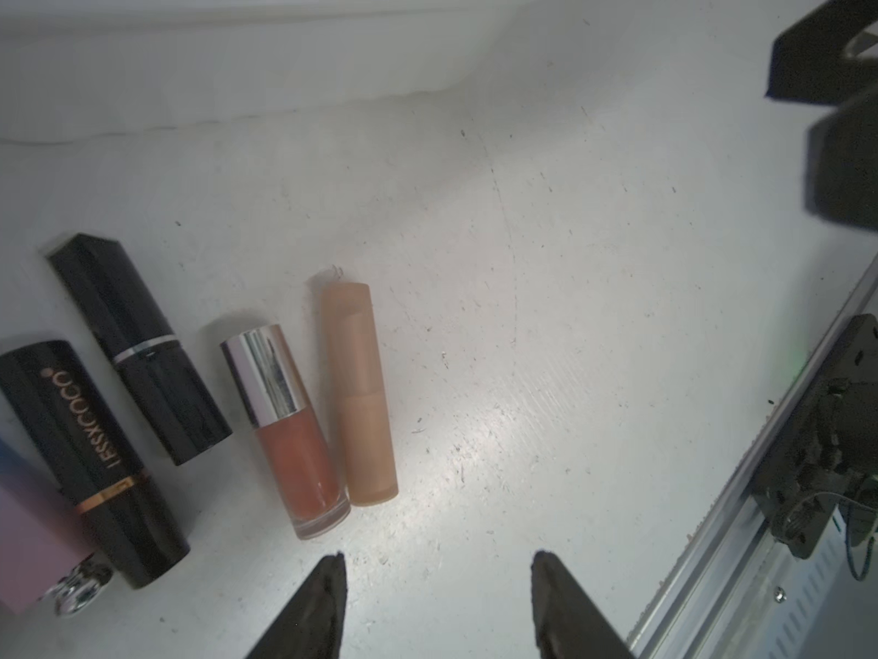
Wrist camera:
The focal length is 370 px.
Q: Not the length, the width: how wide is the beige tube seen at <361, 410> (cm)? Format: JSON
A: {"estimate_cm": 2.1}
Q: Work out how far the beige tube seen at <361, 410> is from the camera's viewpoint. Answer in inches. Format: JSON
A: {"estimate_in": 5.9}
